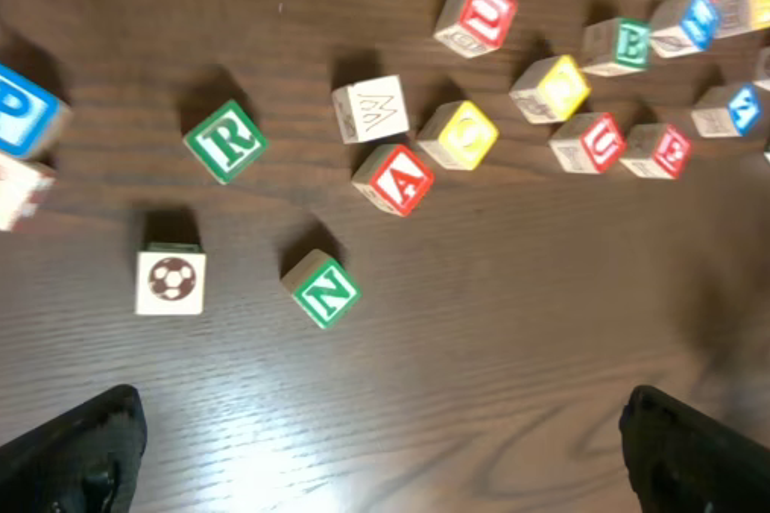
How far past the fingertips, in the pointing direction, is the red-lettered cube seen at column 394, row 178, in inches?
7.4 inches.
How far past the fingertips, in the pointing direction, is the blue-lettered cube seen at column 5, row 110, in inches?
5.2 inches.
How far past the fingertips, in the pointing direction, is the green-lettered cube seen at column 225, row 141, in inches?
6.3 inches.
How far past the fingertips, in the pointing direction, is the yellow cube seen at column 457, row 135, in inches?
8.2 inches.
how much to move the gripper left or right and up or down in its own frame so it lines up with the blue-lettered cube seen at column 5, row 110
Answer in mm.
152 millimeters to the left, 32 millimeters up.
